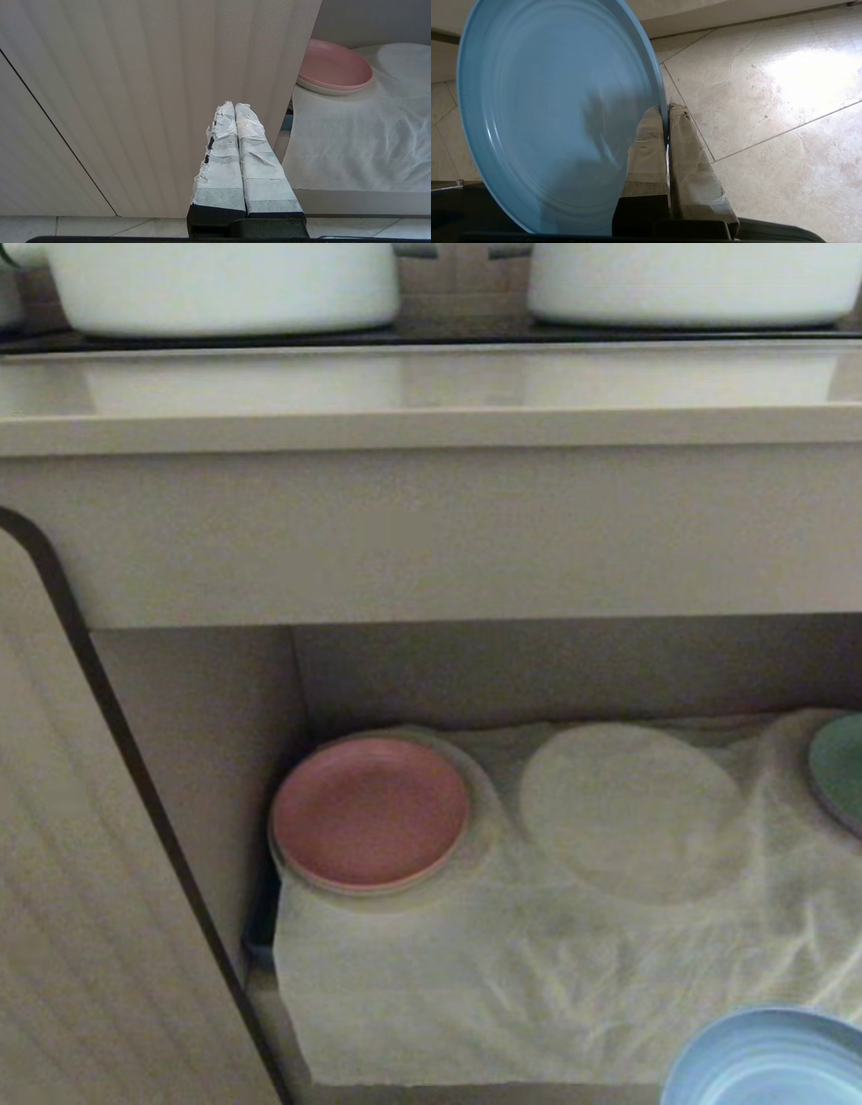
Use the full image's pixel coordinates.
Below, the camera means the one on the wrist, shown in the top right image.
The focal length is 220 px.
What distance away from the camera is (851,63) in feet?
1.644

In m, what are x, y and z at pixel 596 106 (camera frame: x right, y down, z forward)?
(-0.041, -0.013, 0.172)

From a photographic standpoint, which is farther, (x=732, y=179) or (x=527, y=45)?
(x=732, y=179)

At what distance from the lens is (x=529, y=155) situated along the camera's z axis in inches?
7.85

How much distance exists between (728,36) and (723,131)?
25.9 cm

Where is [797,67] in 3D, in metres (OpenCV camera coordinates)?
(0.375, -0.138, 0.538)

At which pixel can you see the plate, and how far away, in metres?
(549,111), 0.189 metres

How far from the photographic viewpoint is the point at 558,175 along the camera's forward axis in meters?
0.196

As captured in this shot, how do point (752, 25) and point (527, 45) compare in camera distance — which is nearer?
point (527, 45)

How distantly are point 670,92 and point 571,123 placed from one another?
486 mm

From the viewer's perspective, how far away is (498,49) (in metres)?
0.178

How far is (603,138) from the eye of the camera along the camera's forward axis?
0.577 ft

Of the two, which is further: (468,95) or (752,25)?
(752,25)

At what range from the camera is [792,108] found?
552 millimetres

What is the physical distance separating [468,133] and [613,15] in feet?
0.532

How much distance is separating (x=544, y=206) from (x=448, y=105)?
1.207m

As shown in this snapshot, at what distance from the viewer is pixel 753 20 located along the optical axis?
0.549 m

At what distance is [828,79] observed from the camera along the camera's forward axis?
52.0 cm
